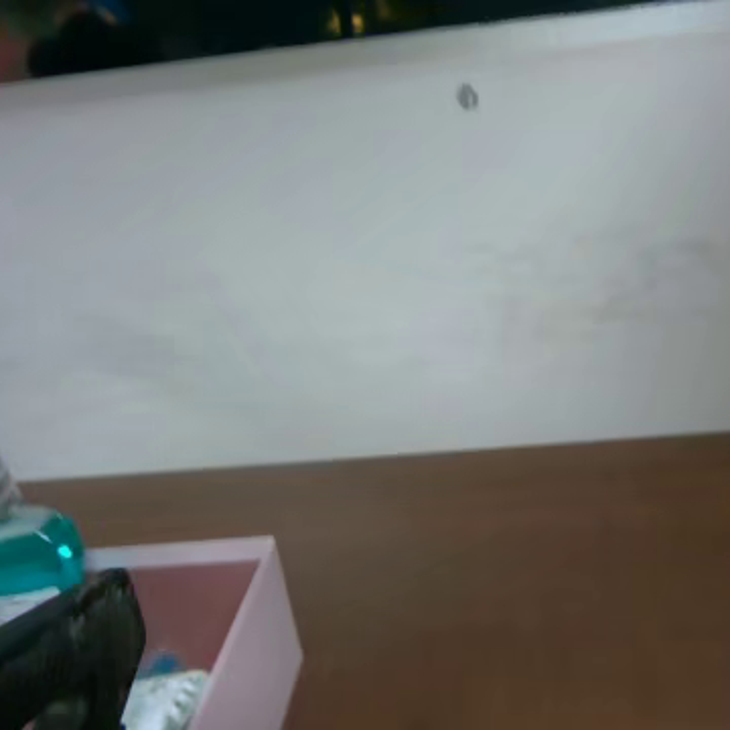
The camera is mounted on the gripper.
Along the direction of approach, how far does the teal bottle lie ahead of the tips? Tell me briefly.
19.8 cm forward.
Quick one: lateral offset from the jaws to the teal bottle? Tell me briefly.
23.9 cm left to line up with the teal bottle.
